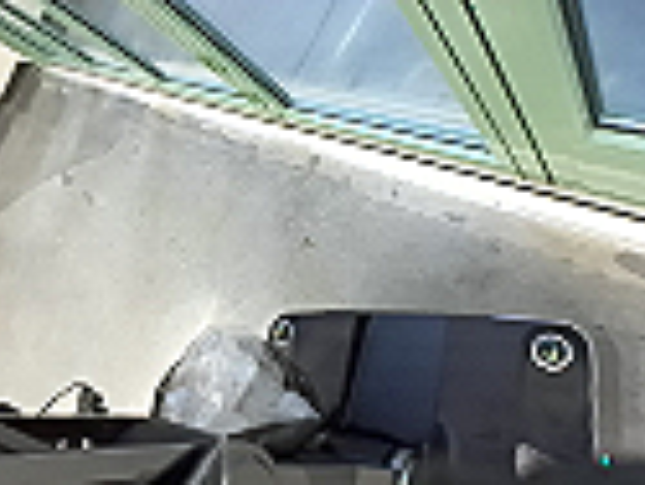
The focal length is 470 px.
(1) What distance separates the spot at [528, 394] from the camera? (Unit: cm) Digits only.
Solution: 72.5
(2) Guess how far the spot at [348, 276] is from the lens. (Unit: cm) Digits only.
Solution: 126.2
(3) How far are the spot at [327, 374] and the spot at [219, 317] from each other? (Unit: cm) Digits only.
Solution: 66.6
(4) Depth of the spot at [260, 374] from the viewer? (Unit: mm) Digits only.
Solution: 699
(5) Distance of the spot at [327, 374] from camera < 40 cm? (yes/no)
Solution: no
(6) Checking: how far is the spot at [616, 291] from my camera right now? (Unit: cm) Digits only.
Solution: 90.2
